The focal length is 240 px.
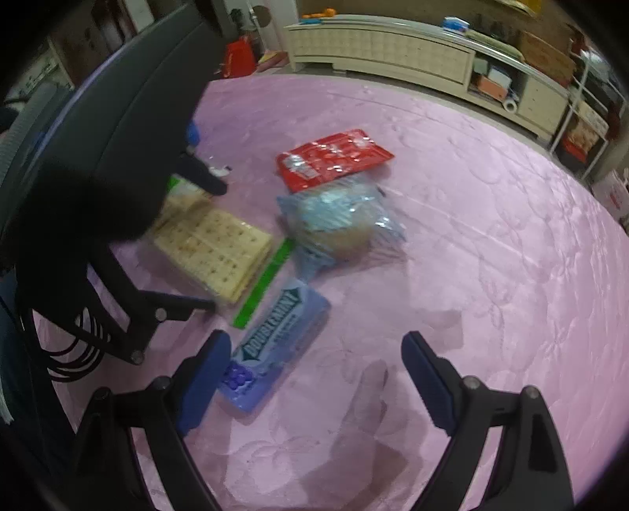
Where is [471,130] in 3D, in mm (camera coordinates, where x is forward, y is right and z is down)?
(177, 159, -137)

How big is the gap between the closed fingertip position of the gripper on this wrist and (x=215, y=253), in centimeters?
7.6

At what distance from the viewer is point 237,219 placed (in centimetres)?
14.7

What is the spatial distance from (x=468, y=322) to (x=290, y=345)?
0.10 metres

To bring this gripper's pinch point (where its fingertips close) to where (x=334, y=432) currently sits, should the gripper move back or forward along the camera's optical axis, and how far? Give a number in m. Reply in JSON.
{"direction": "back", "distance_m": 0.031}

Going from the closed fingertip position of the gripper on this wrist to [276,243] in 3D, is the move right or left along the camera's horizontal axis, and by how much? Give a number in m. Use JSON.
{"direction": "left", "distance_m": 0.025}

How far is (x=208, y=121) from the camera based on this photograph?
0.775 ft

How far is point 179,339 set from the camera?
0.415 ft

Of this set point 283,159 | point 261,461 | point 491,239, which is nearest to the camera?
point 261,461

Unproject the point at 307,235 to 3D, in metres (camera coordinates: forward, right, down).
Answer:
(0.128, -0.004, -0.016)

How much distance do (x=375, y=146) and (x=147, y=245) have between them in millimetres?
197

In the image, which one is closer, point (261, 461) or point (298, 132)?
point (261, 461)

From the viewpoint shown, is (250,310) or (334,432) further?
(250,310)

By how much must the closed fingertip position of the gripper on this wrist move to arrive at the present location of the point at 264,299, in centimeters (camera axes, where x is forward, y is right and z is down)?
(0.2, -2.9, -1.8)

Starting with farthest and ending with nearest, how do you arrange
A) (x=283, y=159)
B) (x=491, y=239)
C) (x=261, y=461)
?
(x=283, y=159), (x=491, y=239), (x=261, y=461)

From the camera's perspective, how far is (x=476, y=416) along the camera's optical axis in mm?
49

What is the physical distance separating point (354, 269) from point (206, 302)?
8.6 cm

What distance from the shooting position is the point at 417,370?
8.8cm

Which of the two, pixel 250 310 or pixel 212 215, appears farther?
pixel 212 215

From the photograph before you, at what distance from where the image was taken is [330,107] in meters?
0.21

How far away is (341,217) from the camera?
0.13m

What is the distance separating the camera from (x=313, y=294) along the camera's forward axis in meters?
0.12

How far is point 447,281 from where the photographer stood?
0.404ft

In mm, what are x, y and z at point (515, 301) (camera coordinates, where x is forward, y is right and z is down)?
(110, 125, 22)

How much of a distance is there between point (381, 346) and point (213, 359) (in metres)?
0.08

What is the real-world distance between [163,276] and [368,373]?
0.479 ft

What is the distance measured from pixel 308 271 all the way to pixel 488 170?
175mm
